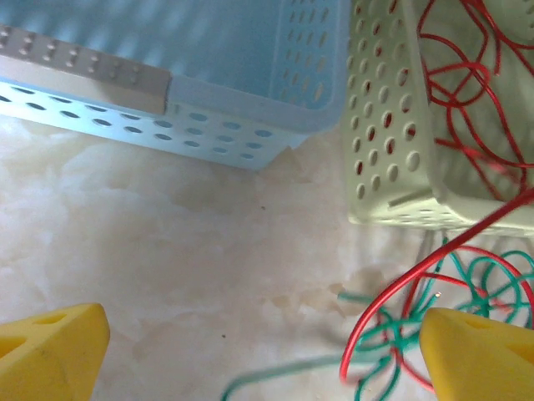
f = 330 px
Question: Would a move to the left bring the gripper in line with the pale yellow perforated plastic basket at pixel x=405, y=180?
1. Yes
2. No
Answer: 2

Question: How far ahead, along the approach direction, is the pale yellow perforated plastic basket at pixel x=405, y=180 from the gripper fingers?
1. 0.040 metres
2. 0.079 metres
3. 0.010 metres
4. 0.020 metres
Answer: 2

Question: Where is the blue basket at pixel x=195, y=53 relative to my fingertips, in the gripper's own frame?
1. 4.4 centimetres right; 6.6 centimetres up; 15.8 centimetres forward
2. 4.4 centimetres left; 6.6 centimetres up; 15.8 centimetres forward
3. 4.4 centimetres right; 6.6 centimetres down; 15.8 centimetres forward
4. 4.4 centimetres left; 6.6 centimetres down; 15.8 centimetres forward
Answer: 2

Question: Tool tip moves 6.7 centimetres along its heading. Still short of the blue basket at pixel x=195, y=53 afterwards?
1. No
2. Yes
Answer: 2

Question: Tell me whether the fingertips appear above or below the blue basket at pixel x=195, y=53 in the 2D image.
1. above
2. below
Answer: 2

